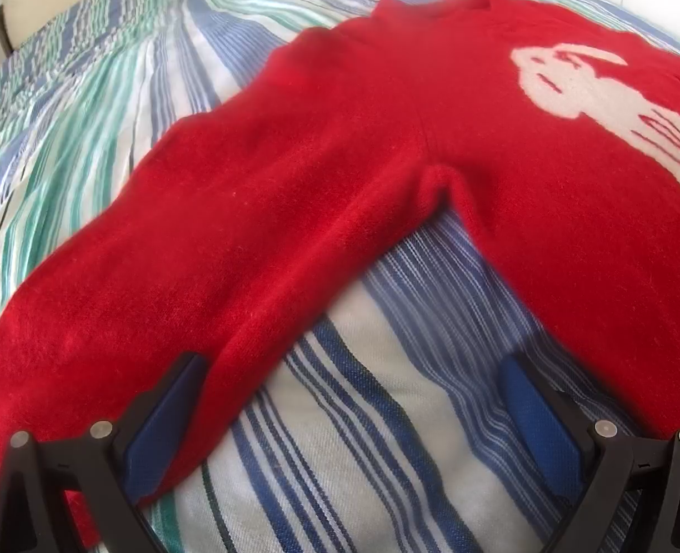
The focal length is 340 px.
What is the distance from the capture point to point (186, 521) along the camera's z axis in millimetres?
68

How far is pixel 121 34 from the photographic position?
1.788 feet

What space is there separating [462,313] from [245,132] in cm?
11.3

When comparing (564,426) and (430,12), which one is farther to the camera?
(430,12)

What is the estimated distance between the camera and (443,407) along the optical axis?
8.3 centimetres

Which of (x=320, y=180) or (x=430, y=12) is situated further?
(x=430, y=12)

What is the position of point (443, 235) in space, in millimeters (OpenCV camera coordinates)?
(34, -13, 109)

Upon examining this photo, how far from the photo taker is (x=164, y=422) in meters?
0.072

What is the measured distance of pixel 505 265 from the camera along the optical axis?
0.099 m

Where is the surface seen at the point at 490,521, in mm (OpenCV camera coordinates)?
(37, 63, 65)

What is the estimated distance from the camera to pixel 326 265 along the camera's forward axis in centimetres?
10.0

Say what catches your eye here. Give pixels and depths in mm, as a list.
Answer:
- small red sweater [358,113]: 140 mm
- striped bedspread [358,474]: 74 mm

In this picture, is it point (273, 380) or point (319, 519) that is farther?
point (273, 380)

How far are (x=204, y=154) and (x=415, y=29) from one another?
0.181 m

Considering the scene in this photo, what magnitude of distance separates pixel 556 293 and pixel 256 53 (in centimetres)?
24.0

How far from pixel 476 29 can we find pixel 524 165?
170 mm

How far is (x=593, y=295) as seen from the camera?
0.282ft

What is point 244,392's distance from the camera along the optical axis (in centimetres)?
8.8
